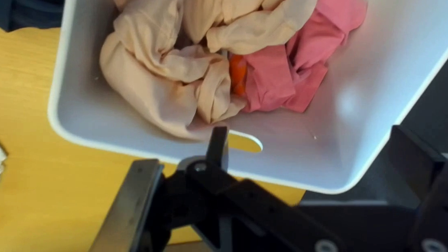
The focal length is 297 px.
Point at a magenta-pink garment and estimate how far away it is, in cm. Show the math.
Pixel: (273, 77)
Edge pixels: (247, 100), (366, 7)
Size in the image = √((366 - 247)² + (100 - 7)²) = 151 px
Actual size ≈ 17.8 cm
Depth = focal length × actual size / size in the image = 297 × 17.8 / 151 = 35.0 cm
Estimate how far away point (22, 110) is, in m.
0.37
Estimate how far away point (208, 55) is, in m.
0.32
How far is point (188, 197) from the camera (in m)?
0.11
